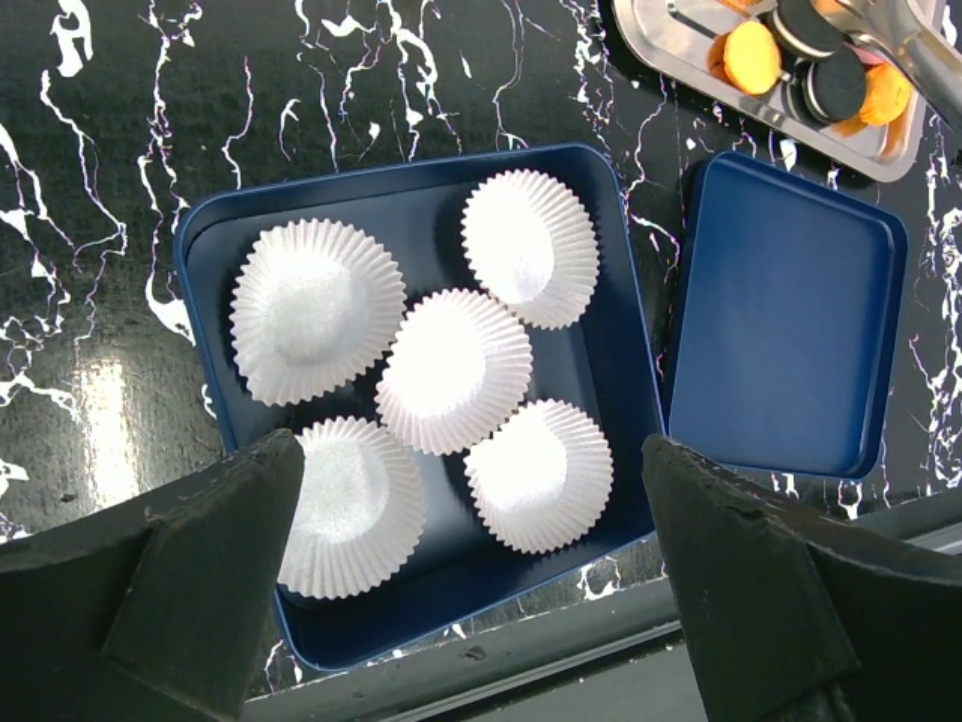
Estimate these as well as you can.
The blue box at pixel <592, 364>: left or right of the hand?
[A] right
[B] left
Answer: A
Report the distance the blue lid at pixel <792, 266> lies ahead of the fingertips along the gripper's heading.
[A] 2.4 inches
[B] 8.5 inches
[C] 4.5 inches
Answer: B
From where this photo was taken, how far away is the orange cookie at pixel <753, 59>?
[A] 26.9 inches
[B] 13.7 inches
Answer: B
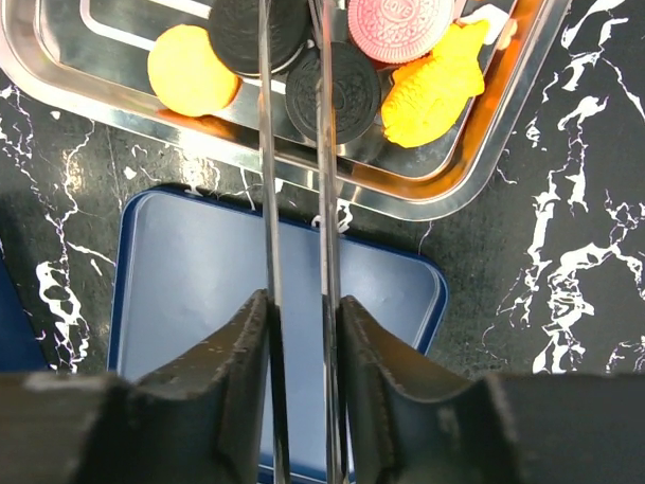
The black cookie at pixel <356, 90>: left or right of the hand?
[A] left
[B] right
Answer: B
Report the distance the metal tray at pixel <74, 48> lies ahead of the fingertips along the gripper's heading.
[A] 16.2 inches
[B] 9.2 inches
[C] 28.5 inches
[D] 5.2 inches
Answer: D
From where this photo was taken, how far away is the black cookie at pixel <356, 90>?
[A] 3.7 inches
[B] 7.5 inches
Answer: B
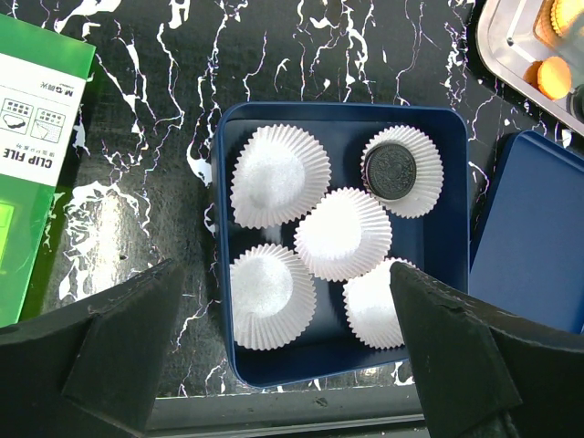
The orange cookie at pixel <554, 77>: left or right of the hand?
[A] right
[B] left
Answer: A
Report the distance the blue lid at pixel <527, 245> lies ahead of the fingertips along the gripper's heading.
[A] 3.2 inches
[B] 14.3 inches
[C] 8.7 inches
[D] 5.3 inches
Answer: D
From where this photo was taken, how far away is the blue box at pixel <432, 241>?
[A] 5.5 inches
[B] 3.7 inches
[C] 12.1 inches
[D] 8.2 inches
Answer: C
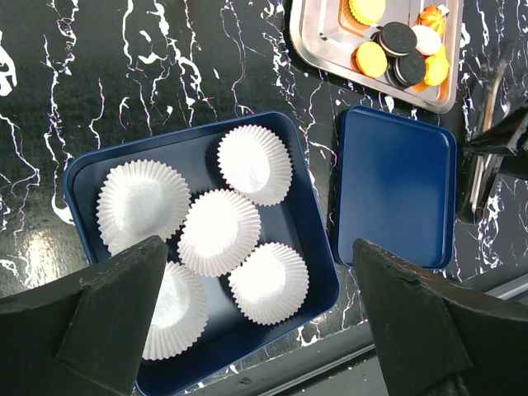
The blue lid at pixel <397, 183>: left or right of the hand?
[A] right
[B] left
Answer: A
Report the distance the blue lid at pixel <397, 183> lies ahead of the fingertips along the gripper's heading.
[A] 7.7 inches
[B] 14.1 inches
Answer: A
From where this photo was taken, how far away is the blue box at pixel <292, 223>?
[A] 6.9 inches
[B] 25.3 inches
[C] 13.2 inches
[D] 3.6 inches
Answer: C
